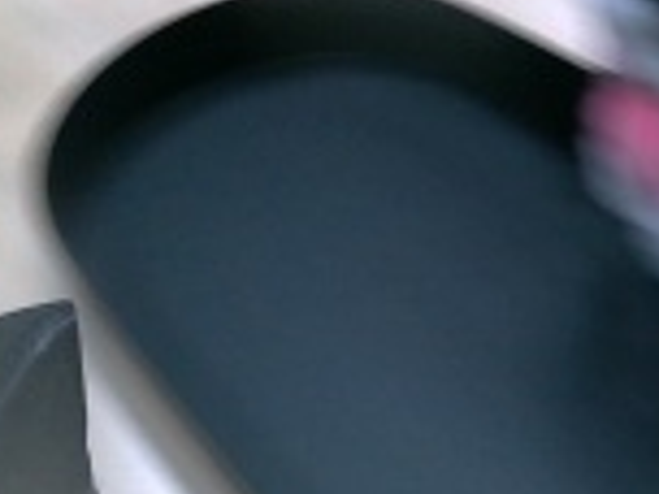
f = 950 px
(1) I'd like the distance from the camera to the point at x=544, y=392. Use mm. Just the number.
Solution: 231
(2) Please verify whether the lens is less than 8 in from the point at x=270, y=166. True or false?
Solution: False
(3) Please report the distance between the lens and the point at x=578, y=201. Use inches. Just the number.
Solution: 10.9
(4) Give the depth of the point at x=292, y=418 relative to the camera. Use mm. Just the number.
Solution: 235
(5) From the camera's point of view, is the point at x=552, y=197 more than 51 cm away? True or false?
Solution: False
